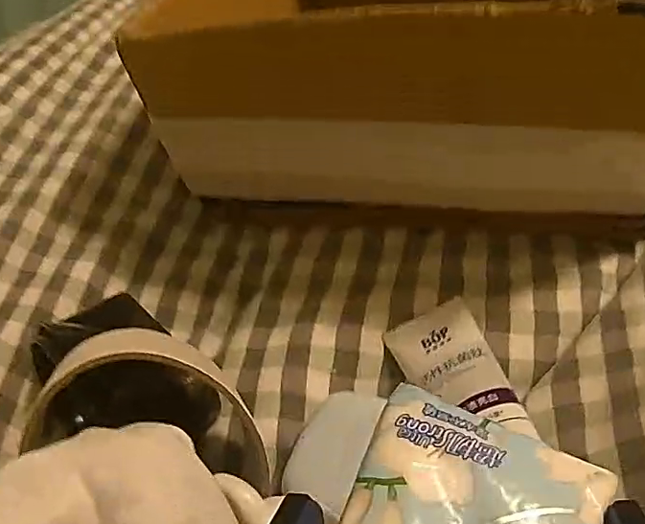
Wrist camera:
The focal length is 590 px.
Camera-wise, point column 435, row 211 or point column 428, row 481, which is closer? point column 428, row 481
From the camera, how far is point column 370, row 385? Roughly is fine. ~21 cm
I want to know how far point column 605, row 52 is from the camera. Roughly is fine. ~15 cm
Give the depth of point column 453, row 374 relative to the camera. Roughly is fine. ~18 cm
Can you tell how far point column 191, row 153 is from the camera? Roughly is fine. ~25 cm
Depth reading at point column 563, row 254? Roughly is fine. ~22 cm
